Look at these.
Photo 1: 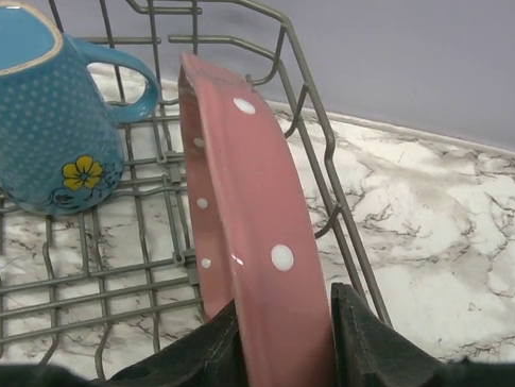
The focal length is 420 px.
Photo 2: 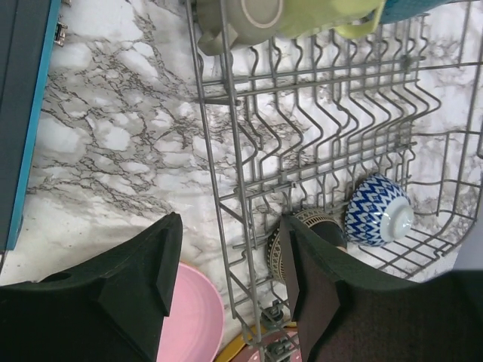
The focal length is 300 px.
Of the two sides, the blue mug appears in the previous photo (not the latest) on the left.
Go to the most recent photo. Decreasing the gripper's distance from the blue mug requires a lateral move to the right.
